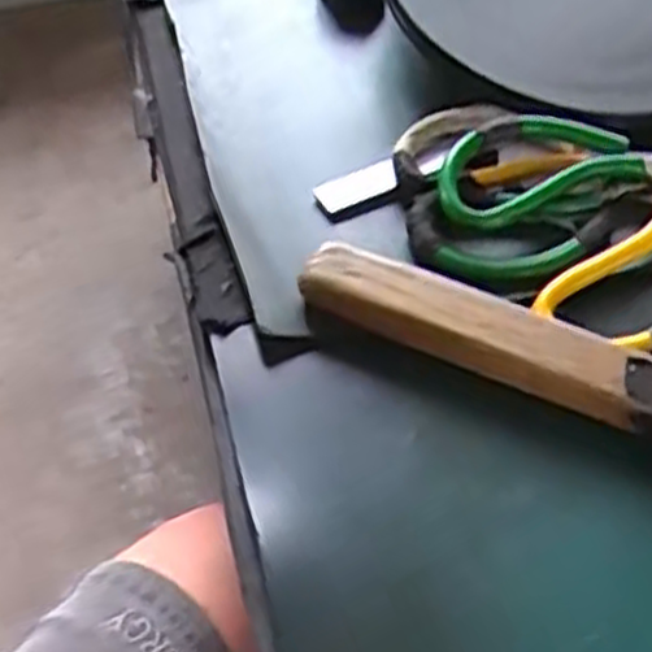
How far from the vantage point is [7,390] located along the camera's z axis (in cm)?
134.3

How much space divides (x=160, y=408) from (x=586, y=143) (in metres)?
0.933

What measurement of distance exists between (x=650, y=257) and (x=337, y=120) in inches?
6.92

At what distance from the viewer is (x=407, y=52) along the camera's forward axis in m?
0.586

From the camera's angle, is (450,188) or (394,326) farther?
(450,188)

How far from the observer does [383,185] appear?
48.8 centimetres

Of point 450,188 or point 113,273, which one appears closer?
point 450,188

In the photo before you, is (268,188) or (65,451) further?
(65,451)

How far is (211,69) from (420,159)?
125 millimetres

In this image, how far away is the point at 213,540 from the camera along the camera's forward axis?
1.716 ft

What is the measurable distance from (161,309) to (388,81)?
887 mm

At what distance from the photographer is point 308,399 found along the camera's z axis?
41.0 cm

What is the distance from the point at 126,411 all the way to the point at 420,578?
0.993 meters

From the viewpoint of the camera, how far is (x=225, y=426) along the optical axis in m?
0.411

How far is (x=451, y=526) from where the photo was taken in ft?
1.240

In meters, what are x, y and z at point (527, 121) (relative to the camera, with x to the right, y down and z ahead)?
(0.096, -0.097, 0.479)

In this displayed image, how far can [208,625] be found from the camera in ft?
1.526

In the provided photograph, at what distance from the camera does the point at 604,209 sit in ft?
1.554

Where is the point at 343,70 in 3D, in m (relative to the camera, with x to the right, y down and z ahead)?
(0.010, -0.144, 0.574)

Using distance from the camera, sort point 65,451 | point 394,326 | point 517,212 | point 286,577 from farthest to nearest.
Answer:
point 65,451, point 517,212, point 394,326, point 286,577

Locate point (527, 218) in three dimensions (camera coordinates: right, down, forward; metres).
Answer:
(0.093, -0.050, 0.465)

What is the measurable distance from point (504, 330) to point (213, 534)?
204 millimetres

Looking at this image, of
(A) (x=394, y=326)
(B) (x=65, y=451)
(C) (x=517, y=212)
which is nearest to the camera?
(A) (x=394, y=326)
